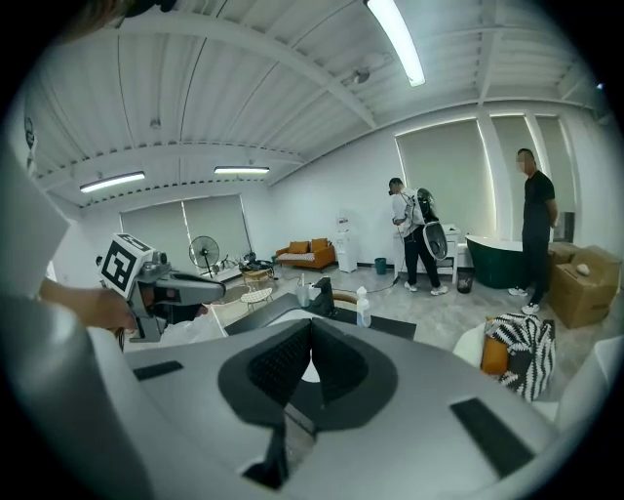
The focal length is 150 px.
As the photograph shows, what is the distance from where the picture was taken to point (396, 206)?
166.3 centimetres

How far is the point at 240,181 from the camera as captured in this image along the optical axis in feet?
13.273

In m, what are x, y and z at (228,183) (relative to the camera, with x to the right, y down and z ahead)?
(-2.470, -1.921, 3.804)

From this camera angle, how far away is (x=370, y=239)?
2896 millimetres

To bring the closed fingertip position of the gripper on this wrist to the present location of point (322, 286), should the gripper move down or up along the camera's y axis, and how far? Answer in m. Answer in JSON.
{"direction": "down", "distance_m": 0.120}

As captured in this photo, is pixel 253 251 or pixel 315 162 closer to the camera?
pixel 315 162

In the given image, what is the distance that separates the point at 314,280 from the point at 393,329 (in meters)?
2.470

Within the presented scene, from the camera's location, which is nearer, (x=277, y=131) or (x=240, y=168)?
(x=277, y=131)

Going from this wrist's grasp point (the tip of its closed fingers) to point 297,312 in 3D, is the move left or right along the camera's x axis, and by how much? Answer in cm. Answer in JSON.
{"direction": "left", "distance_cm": 7.3}

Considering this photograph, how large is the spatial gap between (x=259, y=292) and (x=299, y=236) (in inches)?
104.96

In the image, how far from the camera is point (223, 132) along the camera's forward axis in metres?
1.672

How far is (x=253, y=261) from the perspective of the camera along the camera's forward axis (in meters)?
3.072

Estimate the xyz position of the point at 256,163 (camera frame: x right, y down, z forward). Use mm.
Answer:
(-1333, -2034, 3140)

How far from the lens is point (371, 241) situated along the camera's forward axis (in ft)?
9.460

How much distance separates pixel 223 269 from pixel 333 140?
4.192 m

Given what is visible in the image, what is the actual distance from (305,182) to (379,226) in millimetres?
2165

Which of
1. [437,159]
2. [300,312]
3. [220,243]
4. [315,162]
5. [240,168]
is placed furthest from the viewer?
[220,243]

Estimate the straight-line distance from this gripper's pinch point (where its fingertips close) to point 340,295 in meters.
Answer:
0.932

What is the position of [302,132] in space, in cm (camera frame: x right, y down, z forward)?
(-17.4, -208.6, 225.3)

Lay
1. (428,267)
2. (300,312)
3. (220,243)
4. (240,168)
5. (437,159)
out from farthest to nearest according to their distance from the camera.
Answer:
(220,243) → (240,168) → (437,159) → (428,267) → (300,312)

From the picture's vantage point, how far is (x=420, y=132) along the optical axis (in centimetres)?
181.5

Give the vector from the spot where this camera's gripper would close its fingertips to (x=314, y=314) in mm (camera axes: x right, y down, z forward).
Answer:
(17, 289, 612)

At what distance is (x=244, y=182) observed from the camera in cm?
413.7

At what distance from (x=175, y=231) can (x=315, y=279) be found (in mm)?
3706

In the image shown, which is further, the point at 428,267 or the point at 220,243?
the point at 220,243

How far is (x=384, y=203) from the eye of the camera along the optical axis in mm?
2543

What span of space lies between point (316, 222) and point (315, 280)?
153.3 centimetres
